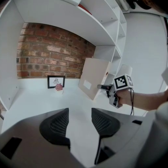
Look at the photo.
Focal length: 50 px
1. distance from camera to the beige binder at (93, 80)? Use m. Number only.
0.42
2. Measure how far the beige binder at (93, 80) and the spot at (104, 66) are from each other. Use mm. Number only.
144
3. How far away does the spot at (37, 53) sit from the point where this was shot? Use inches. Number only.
11
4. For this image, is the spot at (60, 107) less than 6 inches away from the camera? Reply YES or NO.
NO
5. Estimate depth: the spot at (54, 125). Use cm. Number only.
5
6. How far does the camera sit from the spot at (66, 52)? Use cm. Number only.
41
